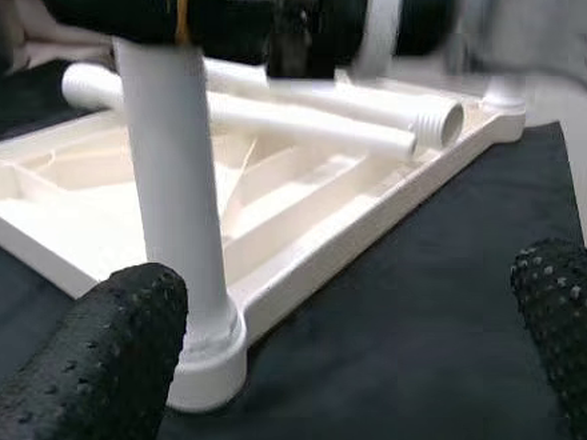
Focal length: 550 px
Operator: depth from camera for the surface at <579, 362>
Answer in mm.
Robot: Roughly 78 mm from the viewpoint.
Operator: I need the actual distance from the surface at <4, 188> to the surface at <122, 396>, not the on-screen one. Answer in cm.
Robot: About 45.1 cm, straight-line.
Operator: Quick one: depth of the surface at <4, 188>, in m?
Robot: Looks like 0.460 m.
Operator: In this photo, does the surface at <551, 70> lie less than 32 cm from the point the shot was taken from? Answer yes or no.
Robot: Yes.
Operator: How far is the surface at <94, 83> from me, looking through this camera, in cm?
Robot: I'd say 55.9 cm.
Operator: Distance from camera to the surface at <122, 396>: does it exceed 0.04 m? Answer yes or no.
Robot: Yes.
